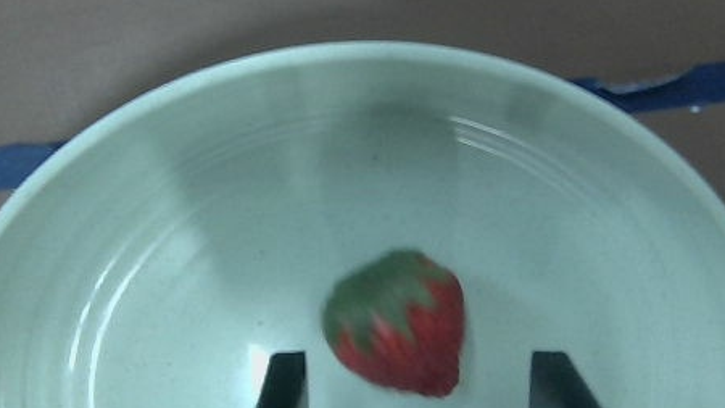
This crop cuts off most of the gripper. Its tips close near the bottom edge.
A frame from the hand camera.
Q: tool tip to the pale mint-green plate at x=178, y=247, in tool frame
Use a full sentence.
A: I can touch the pale mint-green plate with my fingertips by moving 5.5 centimetres to the left, 2.7 centimetres up and 1.7 centimetres forward.
